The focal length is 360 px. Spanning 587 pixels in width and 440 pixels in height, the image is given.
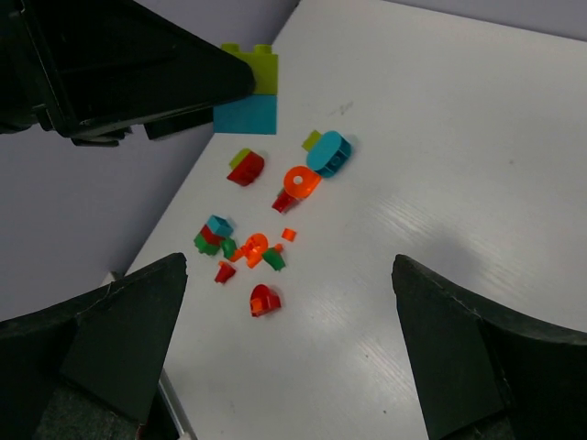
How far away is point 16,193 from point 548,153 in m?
0.774

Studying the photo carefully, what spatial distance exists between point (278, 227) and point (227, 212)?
12.3 cm

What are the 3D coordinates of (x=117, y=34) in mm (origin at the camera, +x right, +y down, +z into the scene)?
(-79, -80, 155)

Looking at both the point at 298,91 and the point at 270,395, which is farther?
the point at 298,91

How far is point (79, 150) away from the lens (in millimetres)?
627

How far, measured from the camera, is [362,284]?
44.5 centimetres

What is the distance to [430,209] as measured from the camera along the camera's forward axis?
16.66 inches

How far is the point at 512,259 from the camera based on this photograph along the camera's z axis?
1.183ft

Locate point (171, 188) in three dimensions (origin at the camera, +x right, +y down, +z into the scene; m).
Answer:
(-0.277, -0.064, 0.774)

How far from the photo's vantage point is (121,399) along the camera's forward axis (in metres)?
0.097

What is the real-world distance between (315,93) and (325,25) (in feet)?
0.446

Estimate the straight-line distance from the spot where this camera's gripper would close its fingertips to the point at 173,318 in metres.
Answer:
0.049

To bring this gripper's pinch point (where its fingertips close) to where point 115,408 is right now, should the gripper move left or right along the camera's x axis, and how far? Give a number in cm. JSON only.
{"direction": "left", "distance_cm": 4.4}

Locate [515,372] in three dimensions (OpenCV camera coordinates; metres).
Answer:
(0.038, 0.027, 0.063)

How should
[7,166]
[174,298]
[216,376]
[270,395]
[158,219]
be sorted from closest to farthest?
[174,298]
[270,395]
[216,376]
[7,166]
[158,219]

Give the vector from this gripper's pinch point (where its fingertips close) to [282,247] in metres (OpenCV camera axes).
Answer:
(-0.021, 0.025, 0.384)

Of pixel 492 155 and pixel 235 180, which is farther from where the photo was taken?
pixel 235 180

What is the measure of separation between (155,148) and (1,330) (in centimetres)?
69.4

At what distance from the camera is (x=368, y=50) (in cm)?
54.4

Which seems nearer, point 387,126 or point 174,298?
point 174,298

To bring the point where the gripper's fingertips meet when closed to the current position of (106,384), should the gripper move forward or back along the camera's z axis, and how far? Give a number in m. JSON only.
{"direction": "back", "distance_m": 0.059}

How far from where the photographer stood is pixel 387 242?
1.452ft

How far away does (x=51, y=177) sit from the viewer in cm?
62.2

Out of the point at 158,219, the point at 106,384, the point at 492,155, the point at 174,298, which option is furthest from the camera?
the point at 158,219

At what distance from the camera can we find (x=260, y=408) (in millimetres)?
480

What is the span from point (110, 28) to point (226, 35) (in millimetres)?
593

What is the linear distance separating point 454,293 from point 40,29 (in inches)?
7.01
